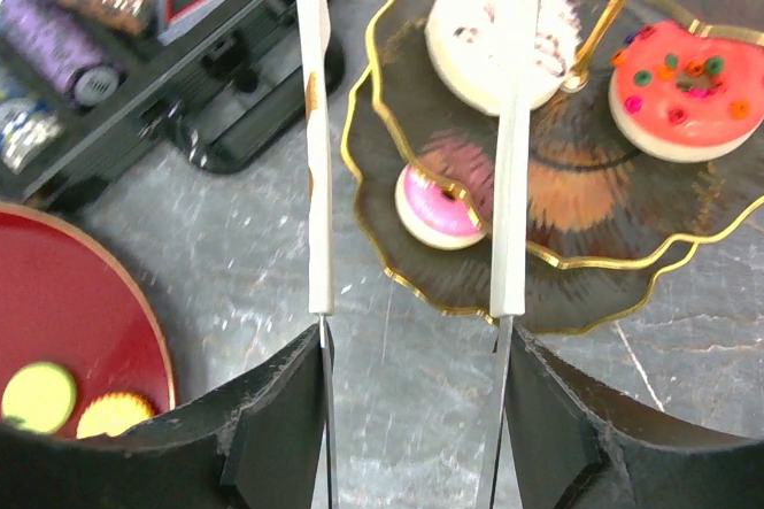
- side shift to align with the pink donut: 1.1 cm right
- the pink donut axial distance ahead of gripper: 15.0 cm
